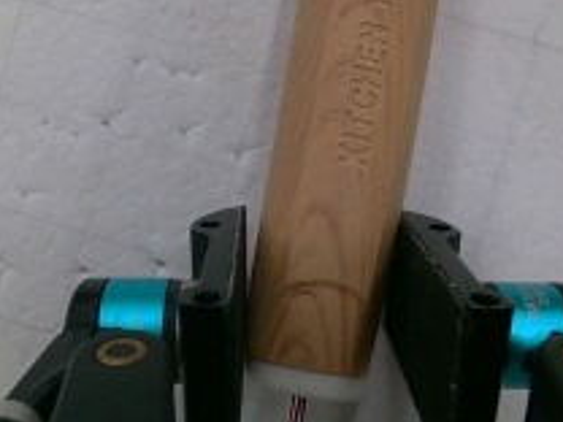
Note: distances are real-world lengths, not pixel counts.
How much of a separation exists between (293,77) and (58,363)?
57 millimetres

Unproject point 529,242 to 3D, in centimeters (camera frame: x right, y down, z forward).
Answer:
(4.6, 0.6, 11.1)

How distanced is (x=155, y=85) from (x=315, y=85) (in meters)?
0.034

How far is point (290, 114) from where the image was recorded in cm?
9.6

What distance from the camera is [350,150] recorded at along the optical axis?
0.092 meters

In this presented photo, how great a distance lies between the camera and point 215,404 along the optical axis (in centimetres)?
7.3

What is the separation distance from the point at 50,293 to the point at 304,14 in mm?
68

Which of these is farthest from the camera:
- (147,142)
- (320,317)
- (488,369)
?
(147,142)

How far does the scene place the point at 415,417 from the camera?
0.356 feet

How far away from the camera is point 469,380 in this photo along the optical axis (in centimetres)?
6.9

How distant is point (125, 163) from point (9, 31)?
0.034m

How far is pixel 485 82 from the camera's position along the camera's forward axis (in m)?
0.112

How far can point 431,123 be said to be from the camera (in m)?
0.111

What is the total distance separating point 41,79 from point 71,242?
0.102 ft

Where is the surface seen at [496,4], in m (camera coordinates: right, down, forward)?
(0.040, -0.039, 0.113)

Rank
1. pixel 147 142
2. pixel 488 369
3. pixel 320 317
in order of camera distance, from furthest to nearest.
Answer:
pixel 147 142 → pixel 320 317 → pixel 488 369

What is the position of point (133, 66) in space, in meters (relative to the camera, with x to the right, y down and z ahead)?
(-0.028, -0.027, 0.111)

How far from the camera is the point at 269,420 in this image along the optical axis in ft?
0.354

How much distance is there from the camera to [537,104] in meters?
0.112

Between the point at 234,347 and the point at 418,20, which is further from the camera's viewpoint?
the point at 418,20

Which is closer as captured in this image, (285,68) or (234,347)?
(234,347)

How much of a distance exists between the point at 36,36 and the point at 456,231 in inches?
3.29

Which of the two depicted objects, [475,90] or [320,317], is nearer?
[320,317]
